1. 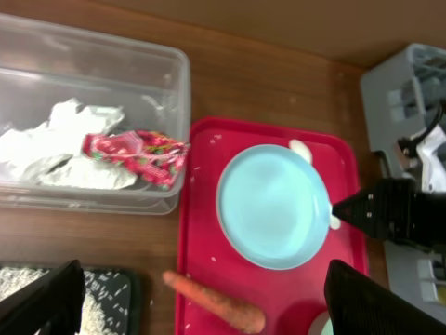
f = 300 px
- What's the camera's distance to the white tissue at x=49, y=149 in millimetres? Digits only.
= 348
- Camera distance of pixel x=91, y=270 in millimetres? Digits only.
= 365
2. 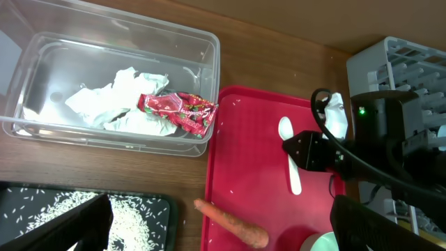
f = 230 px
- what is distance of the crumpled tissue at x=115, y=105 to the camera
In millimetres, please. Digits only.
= 365
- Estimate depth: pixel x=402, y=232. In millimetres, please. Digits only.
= 63
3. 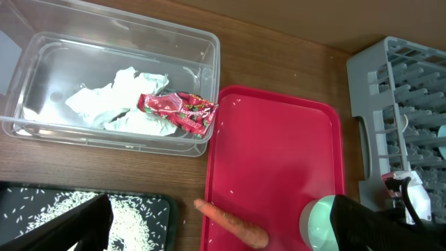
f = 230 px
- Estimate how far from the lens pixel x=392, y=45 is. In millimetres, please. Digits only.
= 510
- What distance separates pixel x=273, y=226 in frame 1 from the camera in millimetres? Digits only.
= 455
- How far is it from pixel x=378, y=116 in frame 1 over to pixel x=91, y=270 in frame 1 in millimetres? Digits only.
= 530
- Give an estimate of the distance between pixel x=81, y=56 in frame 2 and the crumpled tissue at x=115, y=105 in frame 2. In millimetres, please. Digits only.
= 126
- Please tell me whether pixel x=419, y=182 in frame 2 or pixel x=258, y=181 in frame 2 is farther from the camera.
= pixel x=258, y=181 in frame 2
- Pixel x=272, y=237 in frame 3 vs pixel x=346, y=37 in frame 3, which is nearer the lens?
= pixel x=272, y=237 in frame 3
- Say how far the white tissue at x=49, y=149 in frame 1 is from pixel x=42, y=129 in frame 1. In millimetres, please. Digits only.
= 32
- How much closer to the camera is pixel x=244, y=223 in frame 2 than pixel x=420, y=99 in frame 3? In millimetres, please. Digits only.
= 169
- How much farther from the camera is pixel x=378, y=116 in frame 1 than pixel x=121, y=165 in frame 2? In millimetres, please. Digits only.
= 172
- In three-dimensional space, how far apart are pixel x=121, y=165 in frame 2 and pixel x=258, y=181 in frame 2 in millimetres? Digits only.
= 251
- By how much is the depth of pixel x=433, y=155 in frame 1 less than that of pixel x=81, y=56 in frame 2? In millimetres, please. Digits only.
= 63
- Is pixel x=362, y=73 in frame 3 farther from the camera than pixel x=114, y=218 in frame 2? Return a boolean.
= true
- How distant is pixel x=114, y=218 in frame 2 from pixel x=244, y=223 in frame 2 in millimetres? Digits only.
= 213
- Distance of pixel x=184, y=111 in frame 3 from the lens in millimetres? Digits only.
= 353
